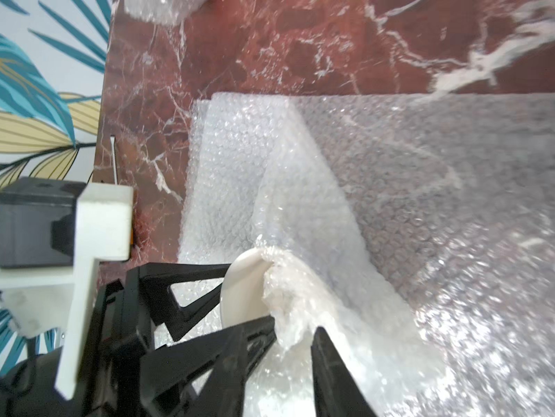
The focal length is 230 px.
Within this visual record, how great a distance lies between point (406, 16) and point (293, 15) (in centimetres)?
10.6

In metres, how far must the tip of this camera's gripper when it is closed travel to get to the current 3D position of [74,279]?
0.091

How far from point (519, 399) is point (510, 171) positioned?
13.4cm

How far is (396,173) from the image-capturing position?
18.4 cm

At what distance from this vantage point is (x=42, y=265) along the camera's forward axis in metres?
0.097

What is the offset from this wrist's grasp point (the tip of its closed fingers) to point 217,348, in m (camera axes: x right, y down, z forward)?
(-0.032, 0.019, 0.028)

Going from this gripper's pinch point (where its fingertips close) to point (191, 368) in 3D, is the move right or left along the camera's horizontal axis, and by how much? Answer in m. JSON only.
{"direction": "left", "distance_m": 0.042}

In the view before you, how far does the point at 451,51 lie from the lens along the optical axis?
0.165 metres

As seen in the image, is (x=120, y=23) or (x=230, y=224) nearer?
(x=230, y=224)

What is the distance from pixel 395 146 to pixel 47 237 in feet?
0.701

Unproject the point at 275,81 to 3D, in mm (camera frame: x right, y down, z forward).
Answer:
(-2, -123, 241)

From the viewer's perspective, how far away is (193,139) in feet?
0.983

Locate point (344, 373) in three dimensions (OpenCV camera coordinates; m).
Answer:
(0.020, 0.046, 0.070)

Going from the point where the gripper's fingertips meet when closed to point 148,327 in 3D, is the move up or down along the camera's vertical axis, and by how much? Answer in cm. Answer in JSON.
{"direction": "down", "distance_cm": 1.9}

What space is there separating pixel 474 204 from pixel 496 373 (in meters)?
0.103

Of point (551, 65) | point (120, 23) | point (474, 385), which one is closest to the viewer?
point (551, 65)

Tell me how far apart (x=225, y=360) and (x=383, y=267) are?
0.152m

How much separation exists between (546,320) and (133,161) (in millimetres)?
487

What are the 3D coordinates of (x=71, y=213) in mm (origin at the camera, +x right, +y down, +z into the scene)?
(-84, 2, 95)

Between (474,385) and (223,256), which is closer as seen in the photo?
(474,385)

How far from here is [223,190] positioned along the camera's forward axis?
27.7 cm

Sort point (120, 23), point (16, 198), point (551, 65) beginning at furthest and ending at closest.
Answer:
point (120, 23) > point (551, 65) > point (16, 198)

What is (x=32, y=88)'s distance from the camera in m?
0.413

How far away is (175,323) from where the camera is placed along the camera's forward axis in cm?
19.1

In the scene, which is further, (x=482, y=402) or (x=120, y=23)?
(x=120, y=23)

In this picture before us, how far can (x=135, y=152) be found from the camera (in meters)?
0.381

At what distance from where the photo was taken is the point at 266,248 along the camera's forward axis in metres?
0.148
